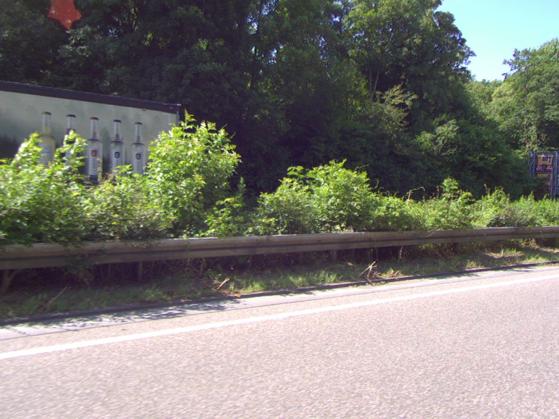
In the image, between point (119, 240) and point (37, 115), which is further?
point (37, 115)

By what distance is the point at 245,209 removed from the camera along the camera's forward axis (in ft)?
32.6

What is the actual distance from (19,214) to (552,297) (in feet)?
25.6

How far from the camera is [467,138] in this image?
40.8 metres

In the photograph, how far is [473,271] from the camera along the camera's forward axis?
9761mm

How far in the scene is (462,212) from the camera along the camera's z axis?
11100 mm

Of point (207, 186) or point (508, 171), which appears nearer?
point (207, 186)

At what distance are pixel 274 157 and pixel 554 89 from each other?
39.4 meters

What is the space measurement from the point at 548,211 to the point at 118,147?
1324 centimetres

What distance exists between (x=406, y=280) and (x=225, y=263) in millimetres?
3232

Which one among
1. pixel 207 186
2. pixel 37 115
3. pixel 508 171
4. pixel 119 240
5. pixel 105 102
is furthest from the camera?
pixel 508 171

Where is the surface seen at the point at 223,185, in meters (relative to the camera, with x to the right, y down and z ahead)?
(-1.10, -0.45, 8.80)

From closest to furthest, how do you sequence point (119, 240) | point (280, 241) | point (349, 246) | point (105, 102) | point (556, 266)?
point (119, 240) → point (280, 241) → point (349, 246) → point (556, 266) → point (105, 102)

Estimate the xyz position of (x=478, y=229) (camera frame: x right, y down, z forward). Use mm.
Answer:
(4794, 453, 11694)

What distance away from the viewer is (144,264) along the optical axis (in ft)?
23.2

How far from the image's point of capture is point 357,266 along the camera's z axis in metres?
8.75

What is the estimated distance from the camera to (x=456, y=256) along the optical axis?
35.3 feet

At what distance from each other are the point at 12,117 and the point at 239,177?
751 cm

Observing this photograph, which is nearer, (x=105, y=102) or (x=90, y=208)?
(x=90, y=208)

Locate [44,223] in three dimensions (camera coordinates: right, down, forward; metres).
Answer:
(-3.00, 0.17, 5.47)

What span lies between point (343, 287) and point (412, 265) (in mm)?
2444

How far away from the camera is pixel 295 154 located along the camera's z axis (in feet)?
105

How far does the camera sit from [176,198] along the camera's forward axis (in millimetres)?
7447
